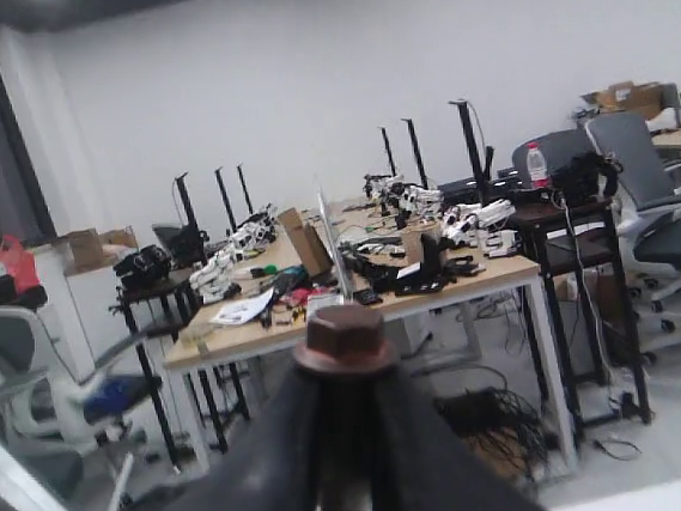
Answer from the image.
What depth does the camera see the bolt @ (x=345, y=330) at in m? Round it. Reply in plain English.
0.1 meters.
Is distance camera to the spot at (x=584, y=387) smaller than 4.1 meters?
Yes.
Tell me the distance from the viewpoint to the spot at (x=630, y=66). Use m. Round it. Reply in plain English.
About 4.1 meters.
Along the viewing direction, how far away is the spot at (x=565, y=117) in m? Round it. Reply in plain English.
It's about 4.2 meters away.
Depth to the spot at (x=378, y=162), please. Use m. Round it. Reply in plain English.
Estimated at 4.2 meters.
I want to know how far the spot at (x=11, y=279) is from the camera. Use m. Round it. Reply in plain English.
Somewhere near 2.8 meters.
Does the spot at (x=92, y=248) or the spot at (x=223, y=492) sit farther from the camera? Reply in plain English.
The spot at (x=92, y=248) is the farther one.
